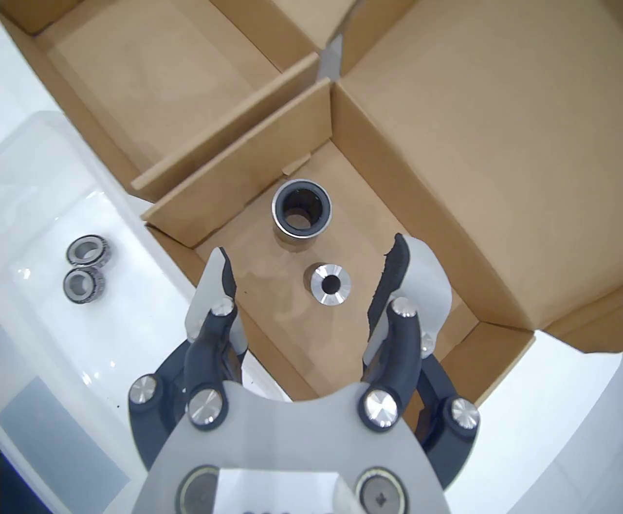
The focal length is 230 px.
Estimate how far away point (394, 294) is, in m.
0.089
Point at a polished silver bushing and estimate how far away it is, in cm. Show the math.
Location: (318, 291)
Edge pixels: (309, 284), (351, 284)
Span in the image = 351 - 309 = 42 px
Real span ≈ 3.8 cm
Depth = focal length · real span / span in the image = 230 · 3.8 / 42 = 20.8 cm
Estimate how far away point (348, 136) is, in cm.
23.3
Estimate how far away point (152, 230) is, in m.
0.191
